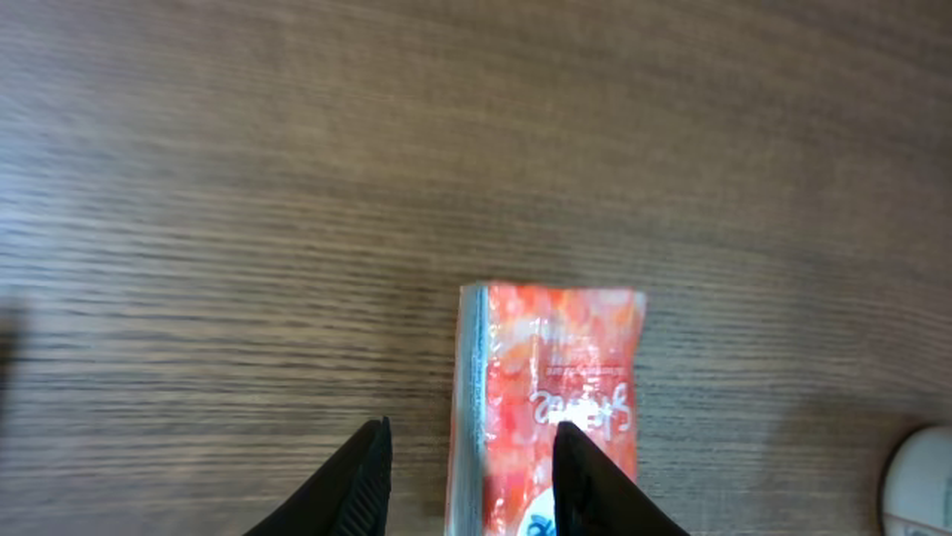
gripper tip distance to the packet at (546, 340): 4 cm
